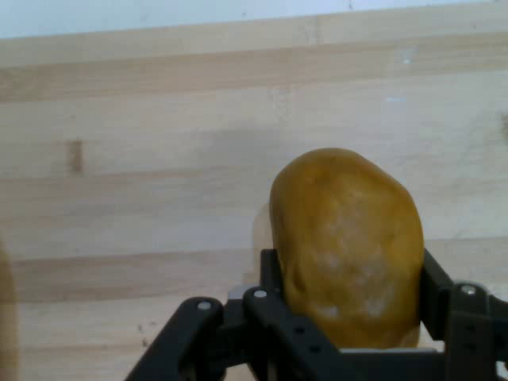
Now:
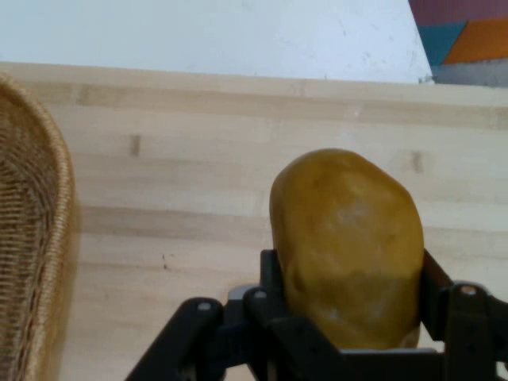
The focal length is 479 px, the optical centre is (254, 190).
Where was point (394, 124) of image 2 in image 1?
[468, 71]
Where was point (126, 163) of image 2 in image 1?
[67, 187]
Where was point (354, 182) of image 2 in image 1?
moved
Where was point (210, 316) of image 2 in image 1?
on the gripper
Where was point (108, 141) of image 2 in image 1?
[35, 155]
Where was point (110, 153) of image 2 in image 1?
[41, 174]
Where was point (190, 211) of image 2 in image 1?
[170, 251]
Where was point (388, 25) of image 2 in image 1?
out of view
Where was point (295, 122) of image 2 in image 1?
[313, 88]
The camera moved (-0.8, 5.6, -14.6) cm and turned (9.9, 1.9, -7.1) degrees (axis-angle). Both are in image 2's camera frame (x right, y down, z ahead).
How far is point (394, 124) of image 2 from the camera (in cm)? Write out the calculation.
Same point in image 1: (468, 71)
Lens distortion: small
Corrected for the turn = (468, 71) rotated by (-9.9, -1.9, 7.1) degrees = (452, 182)
Disparity in x = 452 − 394 = 58 px
Pixels from centre = 452 − 254 = 198 px
Depth = (focal length × move right − pixels from centre × move ahead) / disparity = (479 × (-0.8) − 198 × (-14.6)) / 58 = (-383.2 − (-2890.8)) / 58 = 2507.6 / 58 = 43.2 cm
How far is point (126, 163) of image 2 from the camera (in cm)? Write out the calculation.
Same point in image 1: (67, 187)
Lens distortion: small
Corrected for the turn = (67, 187) rotated by (-9.9, -1.9, 7.1) degrees = (43, 246)
Disparity in x = 43 − 126 = -83 px
Pixels from centre = 43 − 254 = -211 px
Depth = (focal length × move right − pixels from centre × move ahead) / disparity = (479 × (-0.8) − (-211) × (-14.6)) / (-83) = (-383.2 − 3080.6) / (-83) = -3463.8 / (-83) = 41.7 cm
